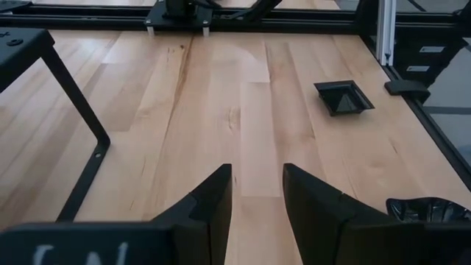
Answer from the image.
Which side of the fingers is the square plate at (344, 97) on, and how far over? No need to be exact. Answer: right 136 millimetres
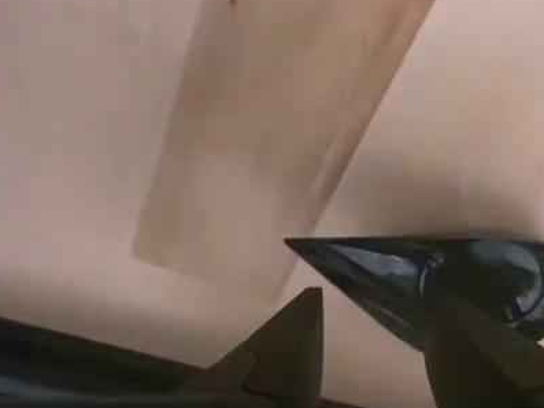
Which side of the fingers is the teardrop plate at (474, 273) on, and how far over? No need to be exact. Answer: right 30 millimetres
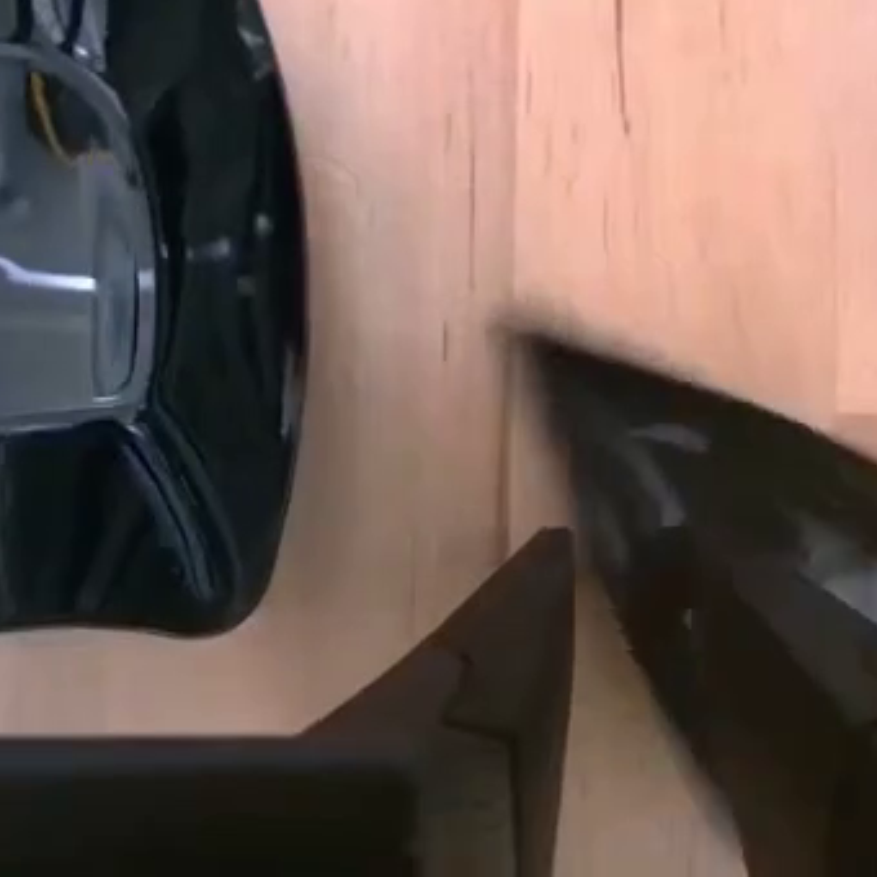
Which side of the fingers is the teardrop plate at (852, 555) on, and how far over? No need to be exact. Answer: right 26 millimetres
